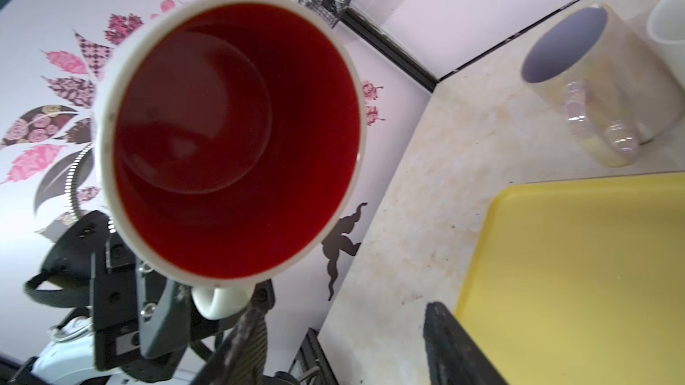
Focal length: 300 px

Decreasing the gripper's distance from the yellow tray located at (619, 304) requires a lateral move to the right.
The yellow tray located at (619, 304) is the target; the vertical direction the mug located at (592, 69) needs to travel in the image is down.
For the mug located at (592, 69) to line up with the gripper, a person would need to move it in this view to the left.
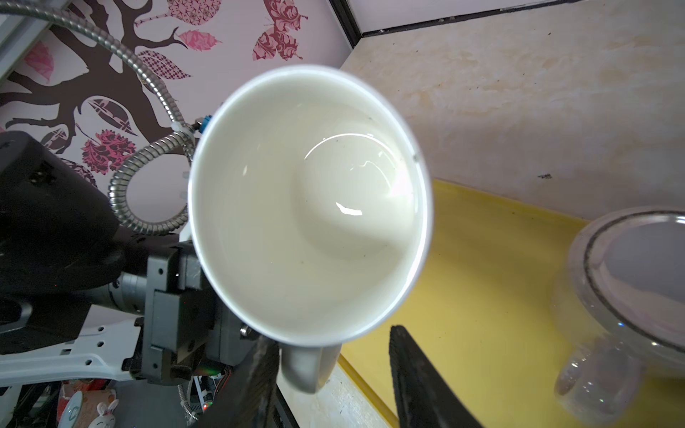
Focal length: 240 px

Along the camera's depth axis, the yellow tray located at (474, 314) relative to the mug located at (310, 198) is farther.
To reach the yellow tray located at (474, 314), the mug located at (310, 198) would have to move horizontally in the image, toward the right.
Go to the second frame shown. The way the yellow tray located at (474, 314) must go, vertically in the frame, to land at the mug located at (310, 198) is up.
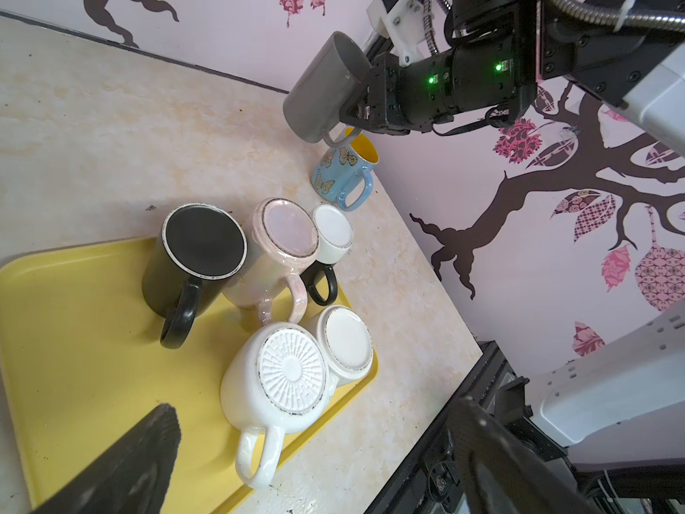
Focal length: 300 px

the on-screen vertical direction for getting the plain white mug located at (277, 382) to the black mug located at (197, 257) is up
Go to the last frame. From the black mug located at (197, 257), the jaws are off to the right as seen in the photo.
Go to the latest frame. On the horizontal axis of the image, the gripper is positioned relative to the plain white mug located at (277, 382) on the right.
